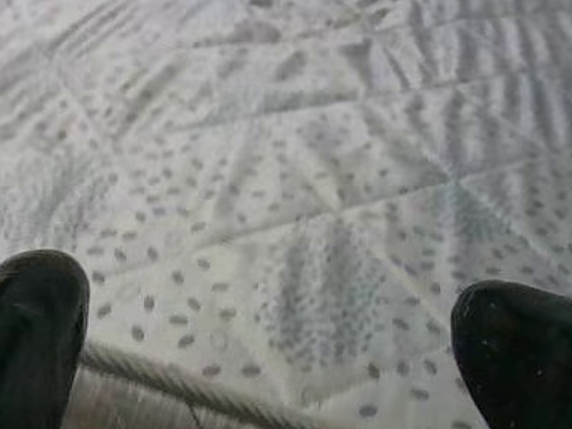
Q1. Would you say the spot at (41, 83) lies more than 80 centimetres from where the camera is?
A1. nope

Q2. How far back from the spot at (286, 135) is the spot at (356, 57) along the optical axis? No need to be exact. Spell it out.
A2. eleven centimetres

Q3. Tell me the distance from the camera to the spot at (466, 108). No need to be exact. Spell it out.
A3. forty-seven centimetres

Q4. Which is closer to the camera if you compare the spot at (488, 240) and the spot at (239, 284)?
A4. the spot at (239, 284)

Q5. Where along the depth axis is the spot at (219, 62), counting from the camera? No need to be exact. Spell it out.
A5. forty-five centimetres

Q6. What is the distance between the spot at (356, 57) and the spot at (219, 62), measured point to point? No need to be exact. Spell it out.
A6. twelve centimetres

